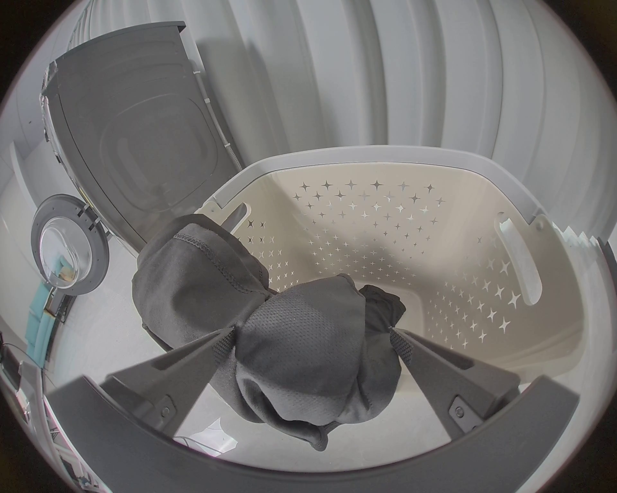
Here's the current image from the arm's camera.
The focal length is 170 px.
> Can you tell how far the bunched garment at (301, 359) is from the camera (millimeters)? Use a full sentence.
In this image, the depth of the bunched garment at (301, 359) is roughly 75 millimeters.
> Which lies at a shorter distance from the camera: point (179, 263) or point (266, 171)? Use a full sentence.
Between point (266, 171) and point (179, 263), the nearer to the camera turns out to be point (179, 263).
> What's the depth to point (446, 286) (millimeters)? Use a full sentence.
Along the camera's viewing axis, point (446, 286) is 256 millimeters out.
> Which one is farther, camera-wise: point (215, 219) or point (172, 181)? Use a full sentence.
Of point (215, 219) and point (172, 181), the more distant from the viewpoint is point (172, 181).
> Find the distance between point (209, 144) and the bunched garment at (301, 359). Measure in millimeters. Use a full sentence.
In the real scene, point (209, 144) and the bunched garment at (301, 359) are separated by 549 millimeters, point to point.
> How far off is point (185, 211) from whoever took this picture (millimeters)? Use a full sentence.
The camera's distance to point (185, 211) comes out to 366 millimeters.
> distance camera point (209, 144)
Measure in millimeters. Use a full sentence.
Measured from the camera, point (209, 144) is 391 millimeters away.
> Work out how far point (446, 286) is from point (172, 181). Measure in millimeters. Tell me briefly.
Straight-line distance, point (446, 286) to point (172, 181): 636 millimeters.
